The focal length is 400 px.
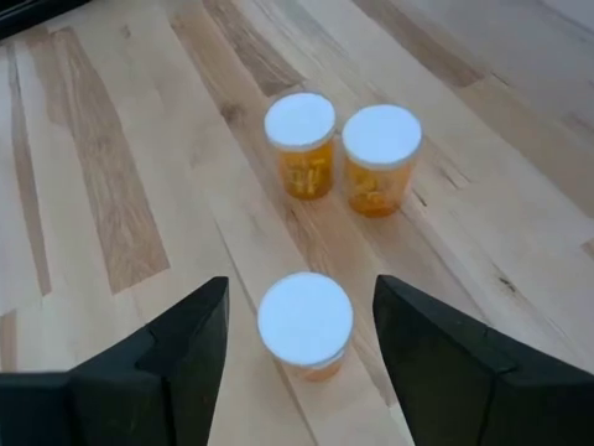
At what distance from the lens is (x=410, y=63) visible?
0.364m

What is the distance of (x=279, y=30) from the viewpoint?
1.350 ft

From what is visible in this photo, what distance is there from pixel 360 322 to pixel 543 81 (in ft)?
0.816

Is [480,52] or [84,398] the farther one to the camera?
[480,52]

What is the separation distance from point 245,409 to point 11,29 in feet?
1.746

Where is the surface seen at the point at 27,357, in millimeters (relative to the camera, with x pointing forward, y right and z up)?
(264, -188, -94)

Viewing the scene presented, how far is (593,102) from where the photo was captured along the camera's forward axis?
12.61 inches

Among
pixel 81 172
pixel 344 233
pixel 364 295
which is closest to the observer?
pixel 364 295

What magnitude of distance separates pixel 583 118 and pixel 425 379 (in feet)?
1.042

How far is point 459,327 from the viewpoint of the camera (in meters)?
0.077

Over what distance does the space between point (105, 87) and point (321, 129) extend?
27.2cm

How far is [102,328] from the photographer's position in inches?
10.62

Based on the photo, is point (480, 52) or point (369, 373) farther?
point (480, 52)

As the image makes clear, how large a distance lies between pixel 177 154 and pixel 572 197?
0.296 m

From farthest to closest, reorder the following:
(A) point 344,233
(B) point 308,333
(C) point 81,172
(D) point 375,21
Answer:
(D) point 375,21 > (C) point 81,172 > (A) point 344,233 > (B) point 308,333

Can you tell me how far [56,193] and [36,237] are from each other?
1.69 inches

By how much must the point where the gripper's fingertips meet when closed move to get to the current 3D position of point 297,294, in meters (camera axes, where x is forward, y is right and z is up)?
(0.089, -0.002, -0.015)

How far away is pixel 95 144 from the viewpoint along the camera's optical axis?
14.21 inches

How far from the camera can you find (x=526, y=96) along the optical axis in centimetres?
33.1

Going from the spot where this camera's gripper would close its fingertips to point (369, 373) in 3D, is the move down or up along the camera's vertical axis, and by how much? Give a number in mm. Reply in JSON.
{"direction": "down", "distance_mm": 69}

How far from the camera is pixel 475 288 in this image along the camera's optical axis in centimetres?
25.9

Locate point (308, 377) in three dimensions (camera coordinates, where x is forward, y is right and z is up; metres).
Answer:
(0.235, 0.006, -0.090)

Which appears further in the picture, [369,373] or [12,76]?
[12,76]

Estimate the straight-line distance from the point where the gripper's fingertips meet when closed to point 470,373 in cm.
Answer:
5.1

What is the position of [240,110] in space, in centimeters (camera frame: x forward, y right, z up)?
(36.0, -5.1, 10.0)

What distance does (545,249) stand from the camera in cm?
26.6

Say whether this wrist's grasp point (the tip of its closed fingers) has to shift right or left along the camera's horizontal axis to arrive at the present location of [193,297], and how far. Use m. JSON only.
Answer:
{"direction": "left", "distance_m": 0.025}
